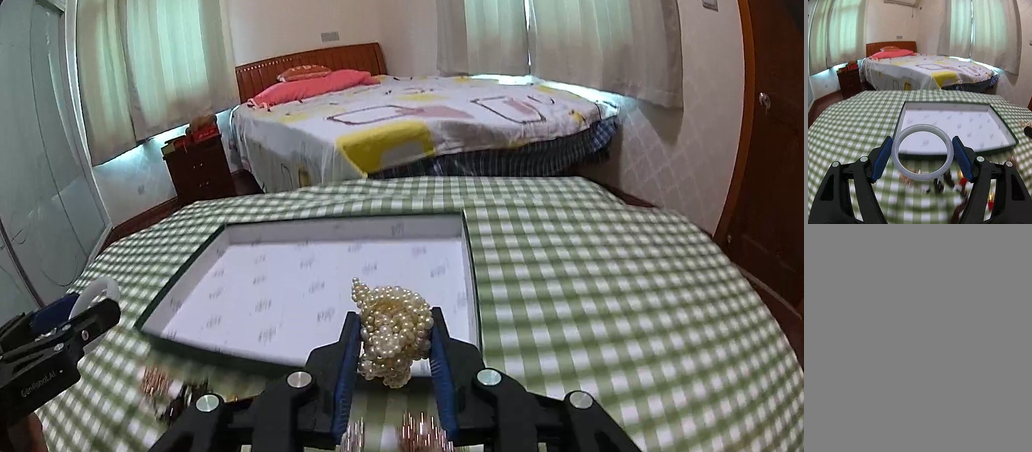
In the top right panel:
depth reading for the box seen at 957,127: 0.30 m
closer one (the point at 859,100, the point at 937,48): the point at 859,100
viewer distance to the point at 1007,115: 0.35 m
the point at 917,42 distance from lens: 2.48 m
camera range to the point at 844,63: 1.63 m
